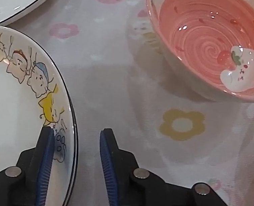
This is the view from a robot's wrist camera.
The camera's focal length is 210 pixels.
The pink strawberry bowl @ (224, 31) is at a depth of 0.171 m.
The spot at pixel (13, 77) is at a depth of 0.149 m.
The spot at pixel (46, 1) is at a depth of 0.196 m.
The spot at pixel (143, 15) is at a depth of 0.188 m.
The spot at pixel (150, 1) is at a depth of 0.119 m.
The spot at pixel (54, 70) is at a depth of 0.121 m.
